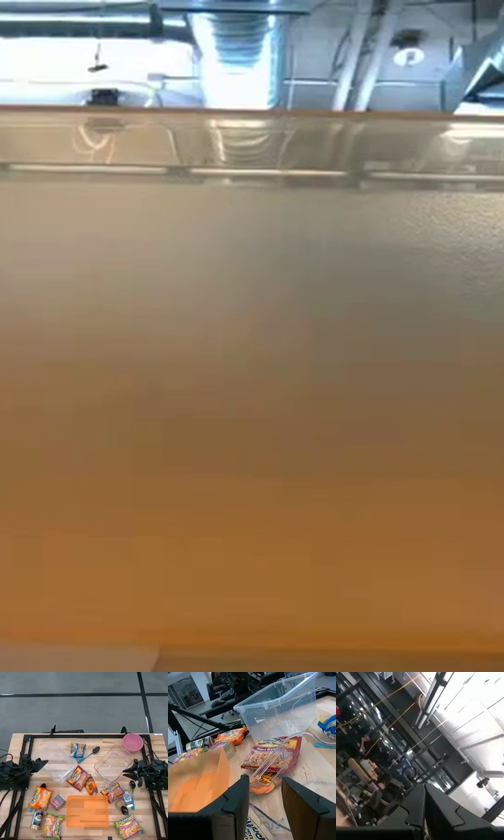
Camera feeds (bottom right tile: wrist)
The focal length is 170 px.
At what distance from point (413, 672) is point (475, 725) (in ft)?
6.54

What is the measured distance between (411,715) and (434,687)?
247.2 cm

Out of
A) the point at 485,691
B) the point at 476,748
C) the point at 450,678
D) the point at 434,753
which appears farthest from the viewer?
the point at 434,753

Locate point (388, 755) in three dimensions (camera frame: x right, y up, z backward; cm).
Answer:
(-84.1, 0.6, -452.5)

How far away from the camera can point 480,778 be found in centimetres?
505.0

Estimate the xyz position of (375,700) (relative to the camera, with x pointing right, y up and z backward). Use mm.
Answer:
(-1253, 1545, -4819)

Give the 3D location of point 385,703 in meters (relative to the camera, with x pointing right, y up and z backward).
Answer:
(-0.978, 1.498, -4.880)

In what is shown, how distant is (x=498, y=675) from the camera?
261.9cm

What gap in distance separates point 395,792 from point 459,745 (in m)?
4.68

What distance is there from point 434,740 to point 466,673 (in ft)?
7.65

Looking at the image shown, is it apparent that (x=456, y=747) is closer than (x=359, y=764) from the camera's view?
No

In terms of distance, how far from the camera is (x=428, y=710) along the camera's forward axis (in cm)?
342.2

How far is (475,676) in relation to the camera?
2.98 meters

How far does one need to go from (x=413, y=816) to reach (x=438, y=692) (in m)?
2.76

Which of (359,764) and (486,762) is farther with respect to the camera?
(486,762)

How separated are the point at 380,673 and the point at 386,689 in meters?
0.42

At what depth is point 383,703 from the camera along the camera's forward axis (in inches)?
191.59

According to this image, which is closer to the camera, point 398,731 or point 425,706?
point 425,706

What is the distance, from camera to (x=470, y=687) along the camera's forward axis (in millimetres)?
3222

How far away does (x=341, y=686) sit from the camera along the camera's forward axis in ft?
15.22

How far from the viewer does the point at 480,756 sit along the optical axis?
4.62 metres

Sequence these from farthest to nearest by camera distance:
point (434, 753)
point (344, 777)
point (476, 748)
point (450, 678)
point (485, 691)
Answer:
point (434, 753), point (476, 748), point (485, 691), point (450, 678), point (344, 777)

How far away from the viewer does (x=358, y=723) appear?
4486 millimetres
